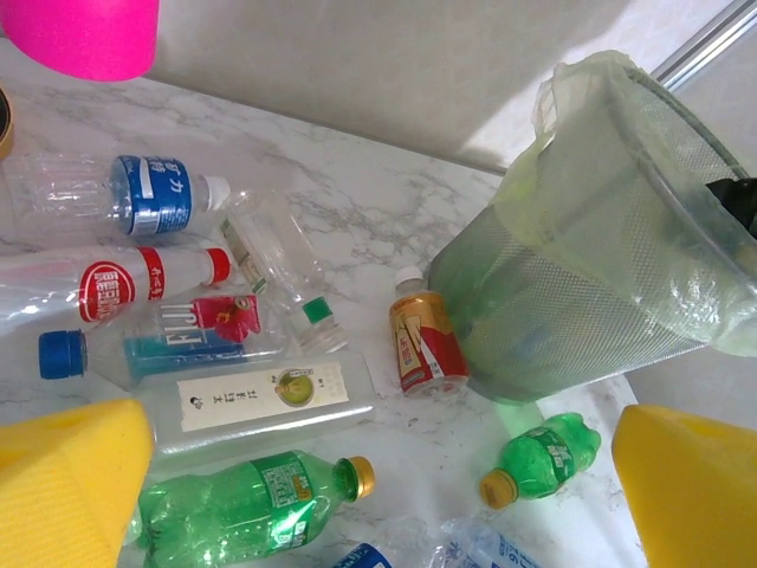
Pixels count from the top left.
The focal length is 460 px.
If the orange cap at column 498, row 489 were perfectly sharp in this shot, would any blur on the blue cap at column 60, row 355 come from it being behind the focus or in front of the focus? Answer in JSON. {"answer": "in front of the focus"}
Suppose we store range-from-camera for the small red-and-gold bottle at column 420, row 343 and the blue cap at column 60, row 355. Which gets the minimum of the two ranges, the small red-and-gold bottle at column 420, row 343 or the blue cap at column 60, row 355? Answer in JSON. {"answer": "the blue cap"}
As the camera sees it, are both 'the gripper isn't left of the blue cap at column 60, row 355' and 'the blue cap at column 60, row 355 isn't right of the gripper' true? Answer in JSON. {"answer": "yes"}
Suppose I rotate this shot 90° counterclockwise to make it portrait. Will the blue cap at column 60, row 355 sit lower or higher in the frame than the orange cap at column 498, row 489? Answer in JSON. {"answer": "lower"}
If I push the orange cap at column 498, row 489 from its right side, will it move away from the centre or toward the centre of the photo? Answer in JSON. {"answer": "toward the centre"}
